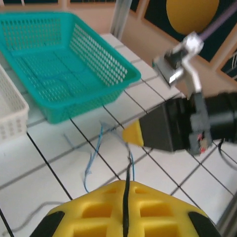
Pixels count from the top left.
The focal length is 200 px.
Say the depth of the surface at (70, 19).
60.1 cm.

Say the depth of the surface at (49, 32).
59.9 cm.

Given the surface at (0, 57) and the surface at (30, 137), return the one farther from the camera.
The surface at (0, 57).

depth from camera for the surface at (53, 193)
34.8 cm.

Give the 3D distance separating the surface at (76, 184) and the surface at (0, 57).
42.3 cm.

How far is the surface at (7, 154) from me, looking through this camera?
37.2 cm.

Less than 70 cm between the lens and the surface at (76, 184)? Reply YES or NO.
YES.

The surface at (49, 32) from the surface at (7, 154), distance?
40.2 cm.

